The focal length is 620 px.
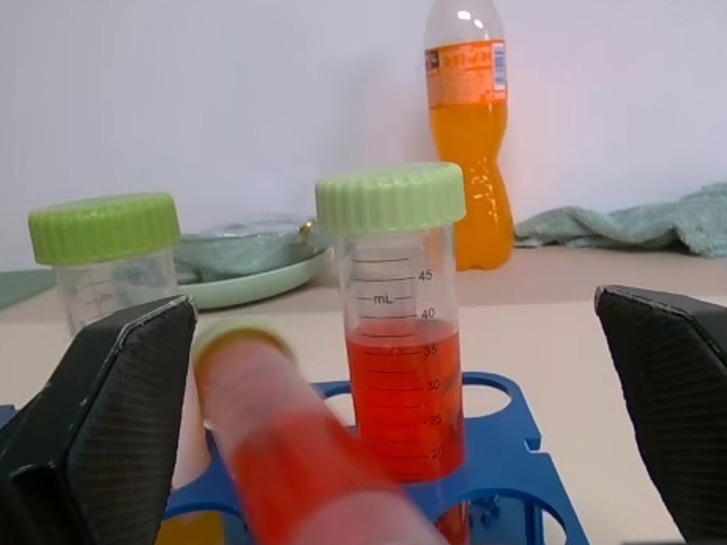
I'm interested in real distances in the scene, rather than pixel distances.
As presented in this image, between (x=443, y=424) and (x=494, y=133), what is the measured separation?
14.97 inches

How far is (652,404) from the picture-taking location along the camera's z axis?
0.086m

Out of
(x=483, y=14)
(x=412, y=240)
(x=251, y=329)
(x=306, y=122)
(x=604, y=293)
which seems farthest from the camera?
(x=306, y=122)

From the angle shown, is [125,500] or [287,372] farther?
[287,372]

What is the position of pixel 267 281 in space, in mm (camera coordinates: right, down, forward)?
(-72, 7, 468)

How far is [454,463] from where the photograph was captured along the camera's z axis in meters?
0.150

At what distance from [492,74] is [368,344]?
1.243ft

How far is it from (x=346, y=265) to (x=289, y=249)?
0.342m

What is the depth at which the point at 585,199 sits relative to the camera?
1.857ft

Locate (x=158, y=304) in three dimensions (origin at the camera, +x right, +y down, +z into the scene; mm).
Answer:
(-31, 5, 95)

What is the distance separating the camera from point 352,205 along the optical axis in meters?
0.137

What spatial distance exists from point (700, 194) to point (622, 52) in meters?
0.137

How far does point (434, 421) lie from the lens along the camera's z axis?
0.145m

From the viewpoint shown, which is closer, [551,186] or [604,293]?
[604,293]

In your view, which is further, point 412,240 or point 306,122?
point 306,122

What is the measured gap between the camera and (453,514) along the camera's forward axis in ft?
0.462

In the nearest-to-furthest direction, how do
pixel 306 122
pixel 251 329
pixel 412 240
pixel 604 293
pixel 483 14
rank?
pixel 604 293, pixel 412 240, pixel 251 329, pixel 483 14, pixel 306 122

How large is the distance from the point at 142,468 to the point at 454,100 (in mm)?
440

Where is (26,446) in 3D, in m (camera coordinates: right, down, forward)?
(-0.033, 0.017, 0.059)

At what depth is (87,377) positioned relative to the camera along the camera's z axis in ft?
0.222

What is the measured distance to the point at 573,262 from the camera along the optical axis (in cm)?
50.7

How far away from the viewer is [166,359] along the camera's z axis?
3.44 inches

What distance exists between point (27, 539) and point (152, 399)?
25 mm
